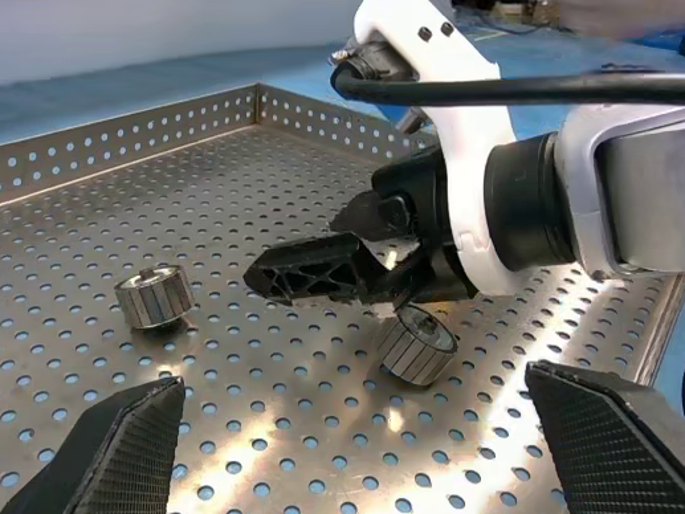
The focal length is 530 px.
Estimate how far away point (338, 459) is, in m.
0.210
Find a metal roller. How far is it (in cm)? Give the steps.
Location: (155, 296)
Edges: (121, 306), (188, 286)
Span in pixels = √((188 − 121)² + (306 − 286)²) = 70 px
Actual span ≈ 3.4 cm
Depth = focal length × actual span ÷ span in pixels = 530 × 3.4 ÷ 70 = 25.7 cm
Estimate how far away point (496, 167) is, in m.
0.181
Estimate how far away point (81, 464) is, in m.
0.069
